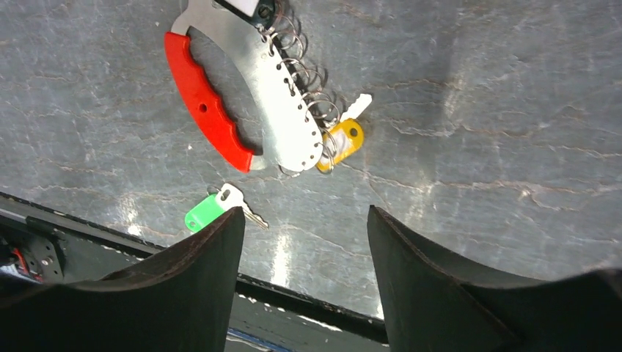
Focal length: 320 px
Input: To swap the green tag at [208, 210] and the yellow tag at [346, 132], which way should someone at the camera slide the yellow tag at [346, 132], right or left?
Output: left
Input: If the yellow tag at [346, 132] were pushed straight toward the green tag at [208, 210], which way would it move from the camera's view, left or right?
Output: left
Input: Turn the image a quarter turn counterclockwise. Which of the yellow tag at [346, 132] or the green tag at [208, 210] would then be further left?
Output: the yellow tag
